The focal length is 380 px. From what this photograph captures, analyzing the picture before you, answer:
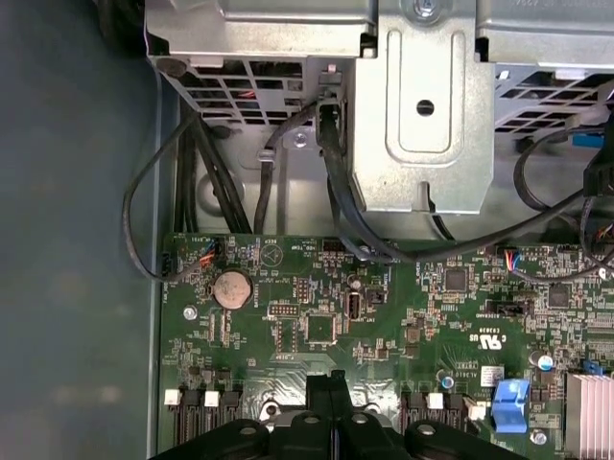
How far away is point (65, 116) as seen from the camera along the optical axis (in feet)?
0.423

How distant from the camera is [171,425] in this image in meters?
0.207

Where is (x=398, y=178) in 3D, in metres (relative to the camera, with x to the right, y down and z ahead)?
(0.032, -0.019, 0.129)

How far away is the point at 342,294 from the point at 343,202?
0.081 metres

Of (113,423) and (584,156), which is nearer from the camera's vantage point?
(113,423)

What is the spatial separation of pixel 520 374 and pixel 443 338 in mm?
47

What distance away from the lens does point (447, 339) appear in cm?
21.0

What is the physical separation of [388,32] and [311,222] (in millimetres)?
116

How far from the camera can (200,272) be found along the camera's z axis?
210 mm

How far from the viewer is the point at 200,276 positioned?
0.210 meters

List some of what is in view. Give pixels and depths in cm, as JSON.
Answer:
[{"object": "motherboard", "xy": [289, 278], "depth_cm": 21.0}]

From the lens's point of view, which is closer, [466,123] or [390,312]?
[466,123]

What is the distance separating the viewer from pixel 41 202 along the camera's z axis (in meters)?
0.118

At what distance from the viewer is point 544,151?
22.6 cm

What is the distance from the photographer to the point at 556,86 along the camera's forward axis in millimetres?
150

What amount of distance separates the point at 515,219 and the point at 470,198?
0.384 ft

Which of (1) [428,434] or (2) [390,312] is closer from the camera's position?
(1) [428,434]

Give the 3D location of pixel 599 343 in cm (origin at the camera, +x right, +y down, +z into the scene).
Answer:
(16.4, 6.1, 21.0)
